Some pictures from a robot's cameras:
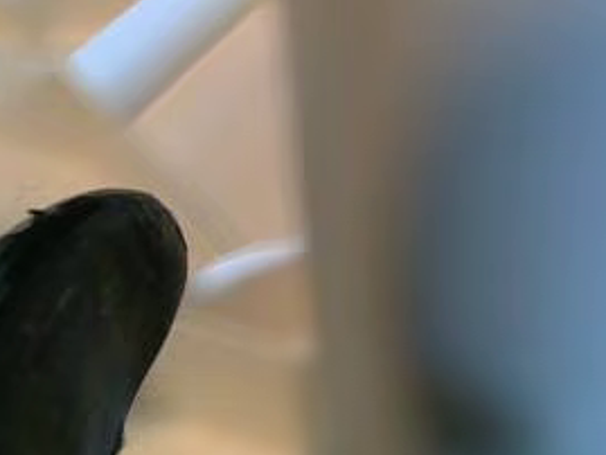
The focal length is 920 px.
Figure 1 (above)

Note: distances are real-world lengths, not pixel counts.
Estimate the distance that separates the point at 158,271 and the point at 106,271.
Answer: about 0.013 m
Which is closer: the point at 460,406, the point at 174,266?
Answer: the point at 460,406
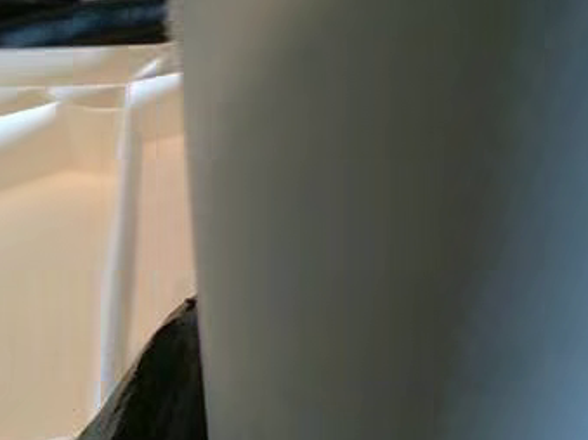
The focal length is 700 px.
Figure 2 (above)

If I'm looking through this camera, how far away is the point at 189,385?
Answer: about 0.067 m
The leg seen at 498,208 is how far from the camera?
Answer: about 0.046 m
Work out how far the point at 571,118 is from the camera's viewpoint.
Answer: about 0.043 m
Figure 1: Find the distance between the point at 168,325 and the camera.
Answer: about 0.101 m
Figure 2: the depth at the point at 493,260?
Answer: about 0.048 m
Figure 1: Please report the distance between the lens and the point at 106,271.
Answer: about 0.082 m
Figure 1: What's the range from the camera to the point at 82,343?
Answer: about 0.076 m
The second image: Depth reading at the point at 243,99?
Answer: about 0.051 m
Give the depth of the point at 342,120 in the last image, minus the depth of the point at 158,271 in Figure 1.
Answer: -0.049 m
